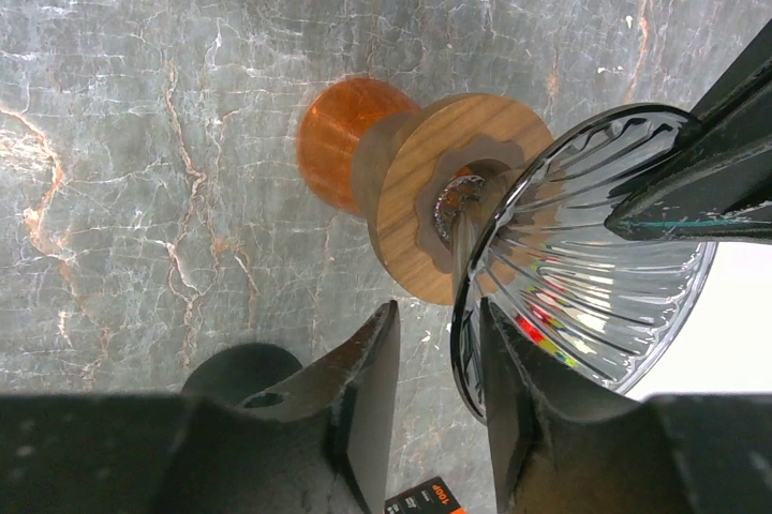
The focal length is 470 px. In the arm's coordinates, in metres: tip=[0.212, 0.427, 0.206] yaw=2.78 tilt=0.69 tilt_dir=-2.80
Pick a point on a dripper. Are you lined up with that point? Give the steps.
Dripper: pixel (592, 257)
Where the gripper would land if it went straight down: (278, 170)
Error right in the picture ≈ 0.068 m
Error up in the picture ≈ 0.001 m
Picture right, in the arm's axes = (cos(yaw), sin(yaw)) = (cos(2.78), sin(2.78)) = (-0.935, 0.354)
Picture up, in the arm's axes = (-sin(yaw), cos(yaw)) = (-0.354, -0.935)
Move = error right * picture right + error up * picture up = 0.068 * (-0.935, 0.354) + 0.001 * (-0.354, -0.935) = (-0.064, 0.023) m
Target = tip + move = (0.212, 0.427) + (-0.064, 0.023) = (0.148, 0.450) m
Length of the move = sqrt((-0.064)^2 + 0.023^2) = 0.068 m
Lined up (within 0.02 m)? 0.068 >= 0.02, so no
